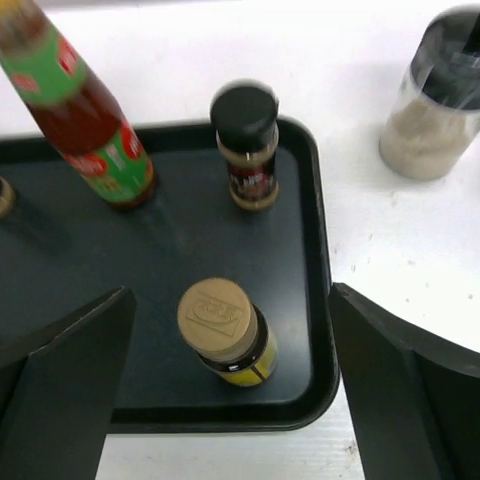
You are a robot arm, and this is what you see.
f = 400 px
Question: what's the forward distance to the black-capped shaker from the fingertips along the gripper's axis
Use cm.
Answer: Around 13.9cm.

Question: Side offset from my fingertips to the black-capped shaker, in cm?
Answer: Right by 13.1cm.

